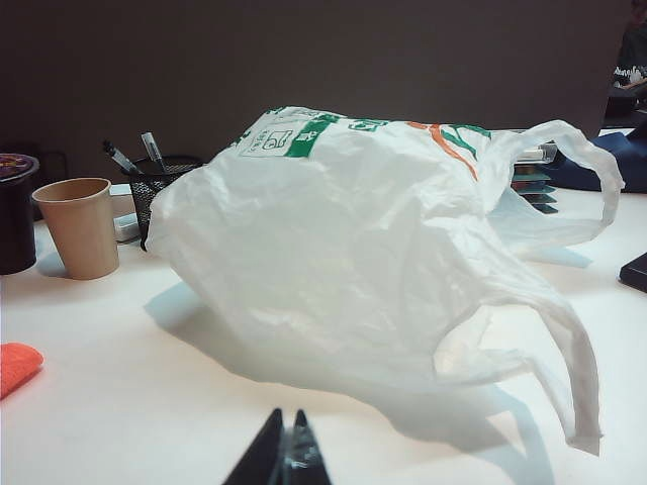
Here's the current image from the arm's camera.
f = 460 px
**Question:** How close are the fingertips to the bag at (384, 244), distance-wise?
**Answer:** 0.213 metres.

**Question:** Is the beige paper cup at (80, 227) right of the gripper or left of it?
**Answer:** Left.

**Question:** how far do the fingers have to go forward to get to the beige paper cup at (80, 227)
**Answer:** 0.350 metres.

